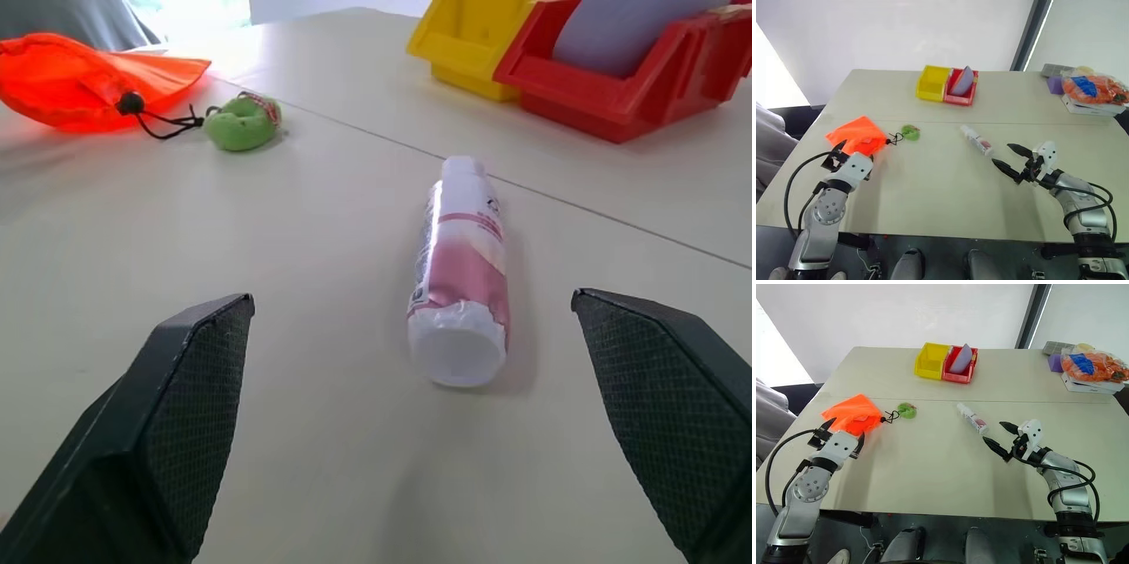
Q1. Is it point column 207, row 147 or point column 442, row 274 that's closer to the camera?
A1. point column 442, row 274

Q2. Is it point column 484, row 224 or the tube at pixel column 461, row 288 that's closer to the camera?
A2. the tube at pixel column 461, row 288

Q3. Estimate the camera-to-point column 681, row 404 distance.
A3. 6.7 cm

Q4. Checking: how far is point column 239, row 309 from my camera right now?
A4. 9.4 cm

